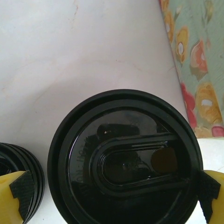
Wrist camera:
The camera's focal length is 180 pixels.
[request] How far must the end effector travel sideways and vertically to aim directly at the takeout coffee at <124, 158> in cm? Format: JSON Count right and down as positive.
[reply] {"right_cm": 0.6, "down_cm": -0.3}
[request] Is the takeout coffee at <124, 158> still farther away than 3cm along the line the tool tip is pointing? Format: JSON
[reply] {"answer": false}
